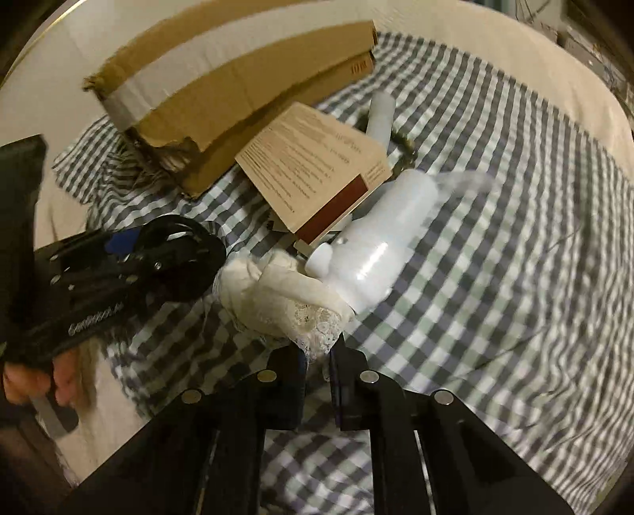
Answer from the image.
1. Let me check the distance from the white bottle at (x=380, y=246) to the grey-and-white checked cloth at (x=495, y=277). Measure in mm. No need to be exact. Digits only.
87
2. Need depth of the spot at pixel (x=173, y=88) from the camera. Measure in mm. No need to be exact. Digits only.
115
3. Find how much deeper the spot at pixel (x=390, y=119) is than the flat printed carton at (x=312, y=182) in this image. Measure in mm. No need to be exact. Digits only.
38
4. How far off is the spot at pixel (x=383, y=396) from the spot at pixel (x=411, y=303)? Measure in mm. No need to be exact. Digits only.
84
5. Estimate how far the spot at pixel (x=331, y=101) lies from the flat printed carton at (x=312, y=182) in the physical scene. Measure in mm. No need to be exact. Digits only.
153
6. The spot at pixel (x=383, y=396) and the white bottle at (x=380, y=246): which is further from the camera?
white bottle at (x=380, y=246)
7. Is the grey-and-white checked cloth at (x=495, y=277) less than 60 mm from the camera?
no
